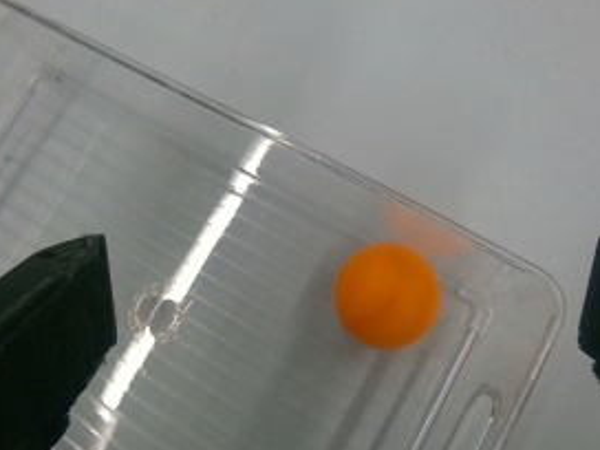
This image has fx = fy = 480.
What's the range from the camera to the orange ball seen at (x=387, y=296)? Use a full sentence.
The distance between the lens and the orange ball seen at (x=387, y=296) is 173 millimeters.
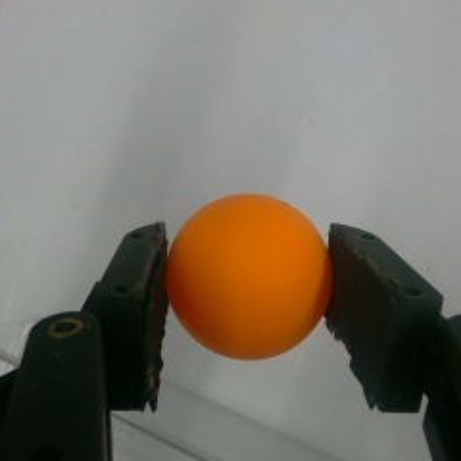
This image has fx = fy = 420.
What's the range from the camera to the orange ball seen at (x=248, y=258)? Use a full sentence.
The distance between the lens and the orange ball seen at (x=248, y=258) is 79 millimeters.
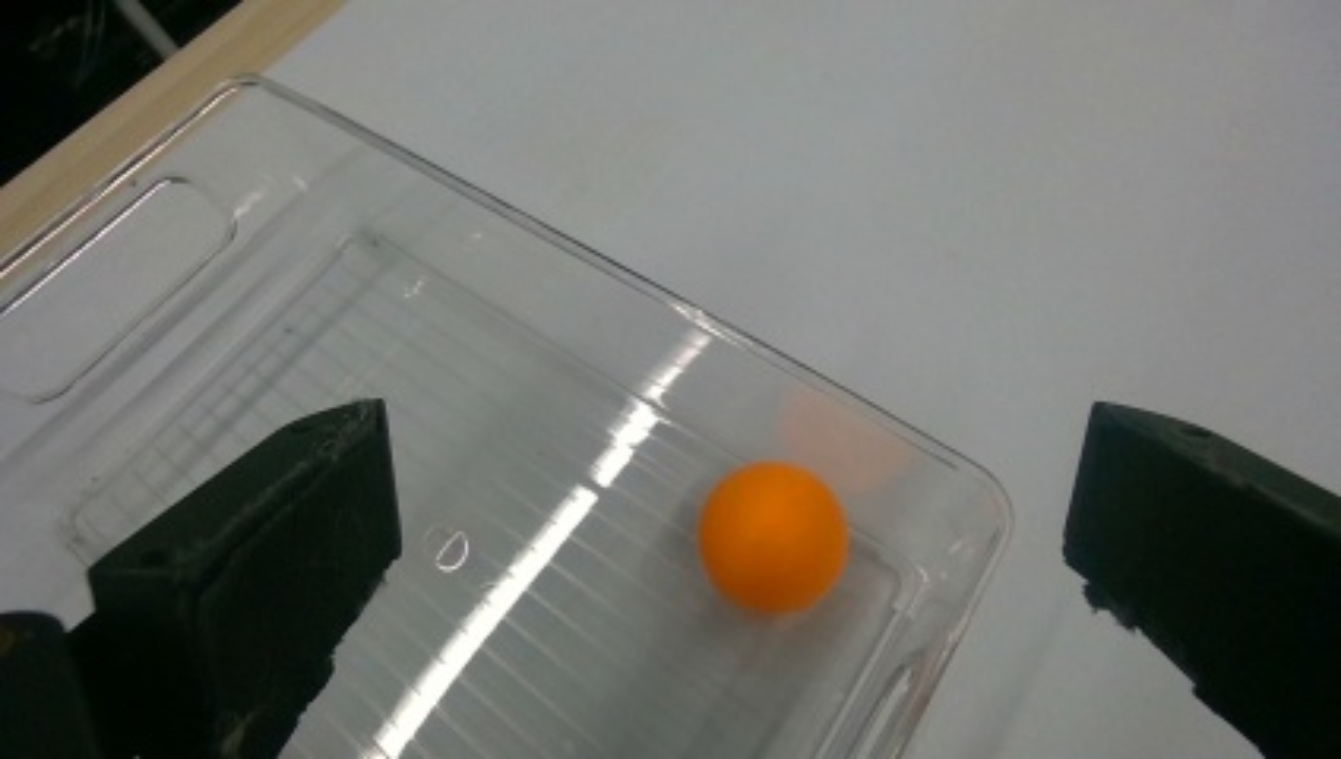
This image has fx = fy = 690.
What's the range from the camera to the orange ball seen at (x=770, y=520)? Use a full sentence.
The distance between the lens and the orange ball seen at (x=770, y=520) is 176 millimeters.
